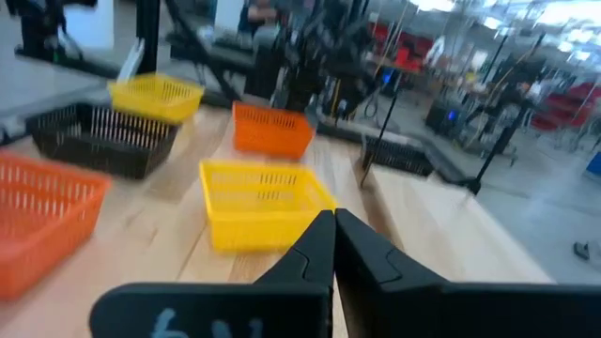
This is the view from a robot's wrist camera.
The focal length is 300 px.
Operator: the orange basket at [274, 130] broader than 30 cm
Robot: nope
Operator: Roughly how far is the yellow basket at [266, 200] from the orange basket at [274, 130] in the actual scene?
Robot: 18 cm
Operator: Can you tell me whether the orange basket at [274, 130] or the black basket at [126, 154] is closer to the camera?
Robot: the black basket
